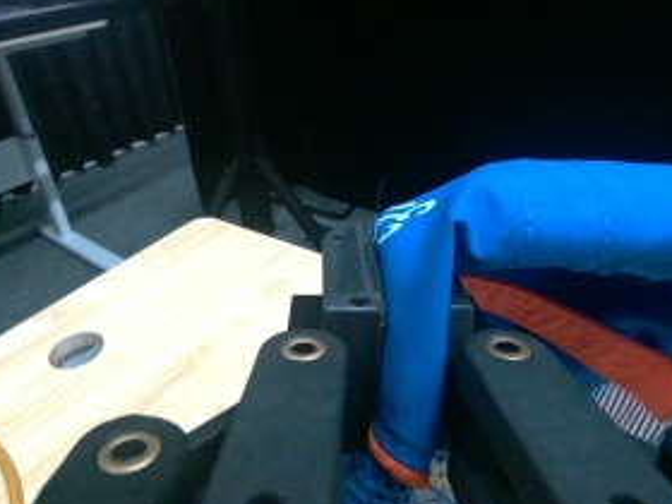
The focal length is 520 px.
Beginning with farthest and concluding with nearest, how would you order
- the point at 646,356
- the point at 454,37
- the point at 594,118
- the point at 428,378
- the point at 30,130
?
the point at 30,130 → the point at 454,37 → the point at 594,118 → the point at 646,356 → the point at 428,378

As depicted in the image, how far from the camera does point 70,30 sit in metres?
1.192

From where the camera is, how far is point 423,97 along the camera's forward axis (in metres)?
1.444

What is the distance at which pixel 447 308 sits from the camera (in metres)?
0.080

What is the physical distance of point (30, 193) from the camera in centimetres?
210.5

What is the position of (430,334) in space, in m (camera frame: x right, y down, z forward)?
(0.014, 0.012, 0.079)

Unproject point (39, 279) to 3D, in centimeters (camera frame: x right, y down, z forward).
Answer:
(-95.2, 8.9, 164.9)

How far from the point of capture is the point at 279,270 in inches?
23.08

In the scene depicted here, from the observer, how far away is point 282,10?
158.9 cm

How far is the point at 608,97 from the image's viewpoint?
1.162 m

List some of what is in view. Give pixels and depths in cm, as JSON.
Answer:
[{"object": "cloth", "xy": [586, 219], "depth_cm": 8.0}]

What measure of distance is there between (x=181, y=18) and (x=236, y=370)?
123.2 centimetres

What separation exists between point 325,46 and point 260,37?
26.5 cm

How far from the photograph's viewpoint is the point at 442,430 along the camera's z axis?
0.082 metres

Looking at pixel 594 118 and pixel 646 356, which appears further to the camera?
pixel 594 118

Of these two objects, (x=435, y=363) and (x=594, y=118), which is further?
(x=594, y=118)

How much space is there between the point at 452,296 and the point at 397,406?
0.064ft

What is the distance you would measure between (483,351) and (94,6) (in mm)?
1407
